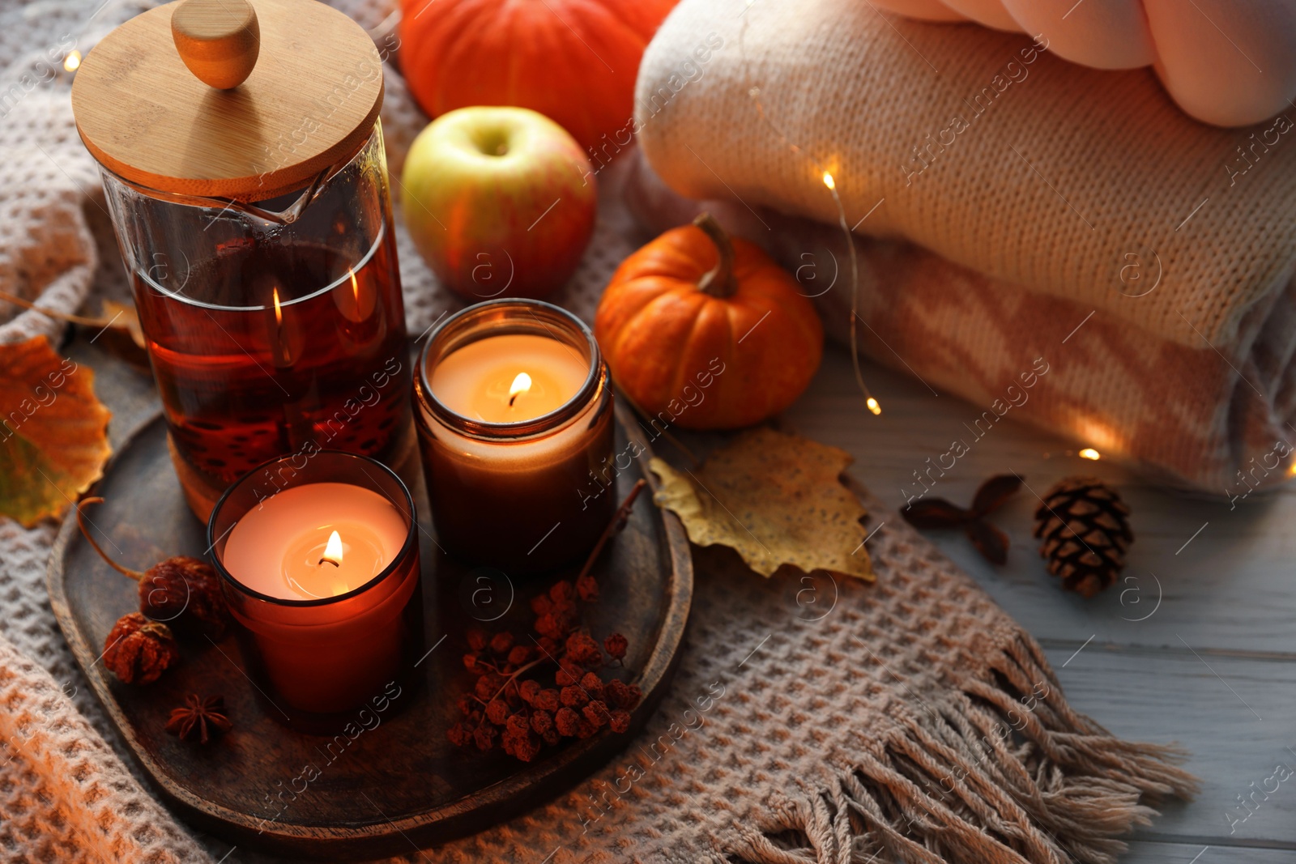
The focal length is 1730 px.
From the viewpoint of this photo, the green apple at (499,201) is 28.1 in away.
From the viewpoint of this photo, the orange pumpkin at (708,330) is 26.7 in away.
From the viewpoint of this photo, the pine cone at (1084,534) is 25.5 in away.
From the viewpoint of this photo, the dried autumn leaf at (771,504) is 26.3 in away.
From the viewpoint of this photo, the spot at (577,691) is 22.7 in away.
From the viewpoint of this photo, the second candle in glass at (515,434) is 22.7 in away.
